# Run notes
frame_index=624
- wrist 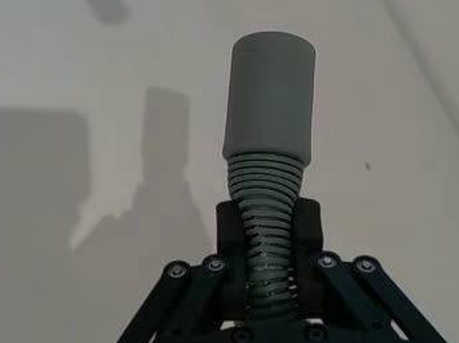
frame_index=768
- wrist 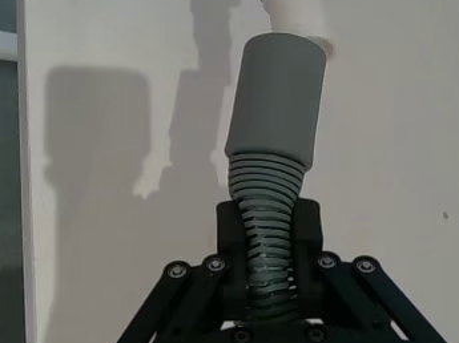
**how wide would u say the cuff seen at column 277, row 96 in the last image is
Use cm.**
roughly 2.8 cm

